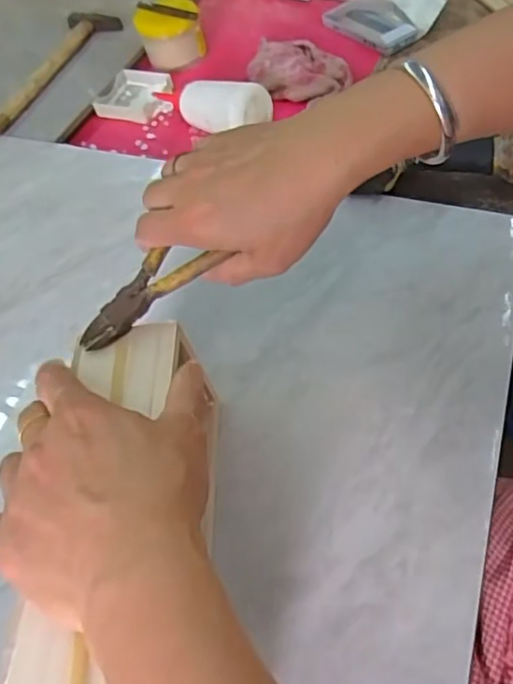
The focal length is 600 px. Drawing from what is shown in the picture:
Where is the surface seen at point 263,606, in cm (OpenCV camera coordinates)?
(0.7, 15.0, 38.5)

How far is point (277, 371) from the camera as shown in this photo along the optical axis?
0.469 meters

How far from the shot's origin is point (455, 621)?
1.175ft

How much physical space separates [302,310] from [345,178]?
0.196 metres

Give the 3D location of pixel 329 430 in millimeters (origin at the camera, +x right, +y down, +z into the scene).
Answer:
(53, 60, 438)

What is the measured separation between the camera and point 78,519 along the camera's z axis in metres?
0.284

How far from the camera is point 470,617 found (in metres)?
0.358

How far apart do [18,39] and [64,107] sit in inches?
7.98

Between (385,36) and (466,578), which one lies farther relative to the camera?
(385,36)

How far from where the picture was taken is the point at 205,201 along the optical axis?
1.103ft

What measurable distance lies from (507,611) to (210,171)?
1.147 feet

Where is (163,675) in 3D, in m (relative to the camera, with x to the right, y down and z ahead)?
(-0.029, 0.108, 0.229)

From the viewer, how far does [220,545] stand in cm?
40.8

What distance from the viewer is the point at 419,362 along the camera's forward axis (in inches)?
17.55

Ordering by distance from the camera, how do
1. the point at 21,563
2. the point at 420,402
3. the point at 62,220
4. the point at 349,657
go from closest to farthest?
the point at 21,563 → the point at 349,657 → the point at 420,402 → the point at 62,220

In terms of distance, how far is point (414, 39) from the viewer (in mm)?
688

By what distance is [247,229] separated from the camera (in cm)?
33.2

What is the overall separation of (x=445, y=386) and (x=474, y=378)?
0.071 ft

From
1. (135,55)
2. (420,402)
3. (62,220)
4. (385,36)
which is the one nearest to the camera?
(420,402)

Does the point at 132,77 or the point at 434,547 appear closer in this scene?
the point at 434,547

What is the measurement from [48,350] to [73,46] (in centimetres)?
46.8

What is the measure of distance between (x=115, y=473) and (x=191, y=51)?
2.087ft

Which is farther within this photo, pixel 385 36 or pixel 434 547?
pixel 385 36
